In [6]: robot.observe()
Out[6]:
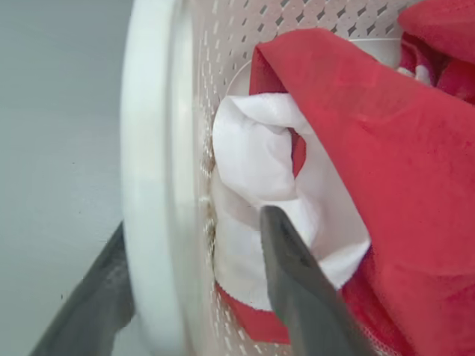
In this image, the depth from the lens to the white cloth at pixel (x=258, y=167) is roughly eighteen centimetres.
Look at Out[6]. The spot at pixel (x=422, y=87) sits sixteen centimetres from the camera.
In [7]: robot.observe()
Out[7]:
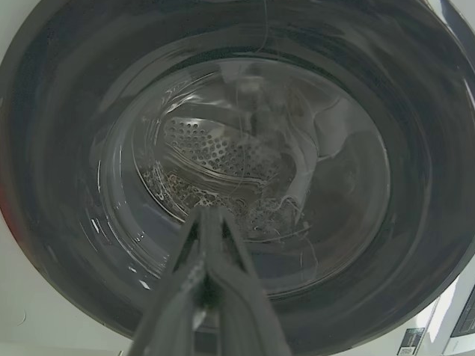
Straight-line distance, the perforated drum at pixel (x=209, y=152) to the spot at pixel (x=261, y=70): eleven centimetres.
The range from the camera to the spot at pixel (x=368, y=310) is forty-three centimetres.
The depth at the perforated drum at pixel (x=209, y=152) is forty centimetres.
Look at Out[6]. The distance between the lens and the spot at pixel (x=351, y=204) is sixteen centimetres.
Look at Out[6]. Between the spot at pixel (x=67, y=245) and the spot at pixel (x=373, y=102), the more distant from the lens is the spot at pixel (x=67, y=245).
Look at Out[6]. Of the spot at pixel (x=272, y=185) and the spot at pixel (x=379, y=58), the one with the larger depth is the spot at pixel (x=379, y=58).
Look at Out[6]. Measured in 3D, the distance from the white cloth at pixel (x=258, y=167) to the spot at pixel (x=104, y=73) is fifteen centimetres.
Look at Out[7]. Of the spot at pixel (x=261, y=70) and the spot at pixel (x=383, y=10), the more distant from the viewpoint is the spot at pixel (x=261, y=70).
